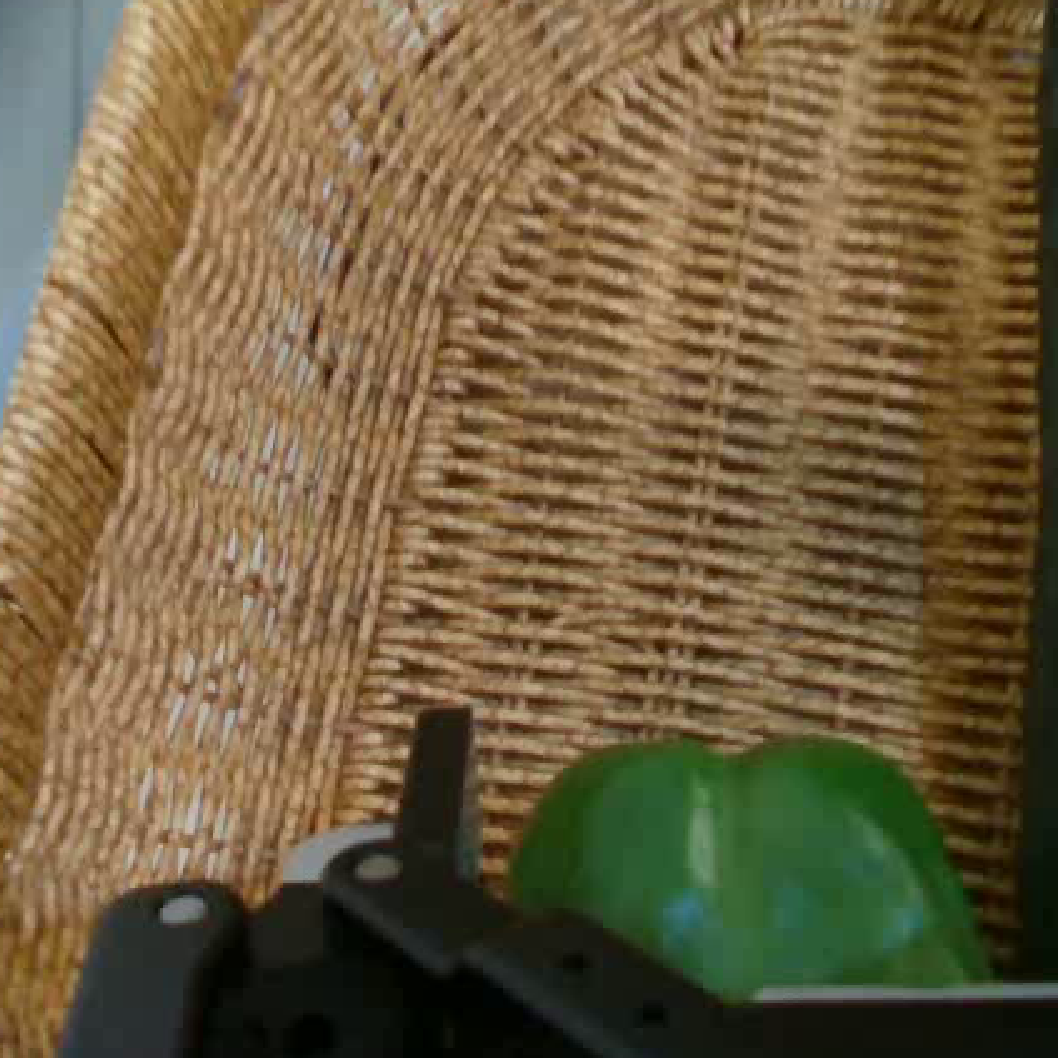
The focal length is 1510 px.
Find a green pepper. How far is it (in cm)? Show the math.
Pixel: (761, 866)
Endpoints: (508, 873), (951, 864)
Size in pixels = √((951 − 508)² + (873 − 864)²) = 443 px
Real size ≈ 5.8 cm
Depth = focal length × real size / size in pixels = 1510 × 5.8 / 443 = 19.8 cm
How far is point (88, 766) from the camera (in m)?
0.22
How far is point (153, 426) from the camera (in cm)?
23.2
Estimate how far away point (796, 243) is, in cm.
28.4
